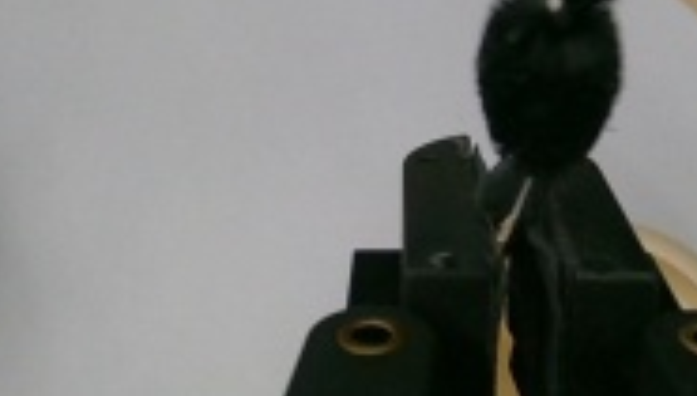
### The spot at pixel (476, 330) vs the spot at pixel (69, 216): is the first one nearer the camera?
Yes.

### Report the depth value at the spot at pixel (299, 103).
The spot at pixel (299, 103) sits about 38.6 cm away.

### How far does the camera sit from the spot at pixel (239, 356)?
I'd say 33.1 cm.

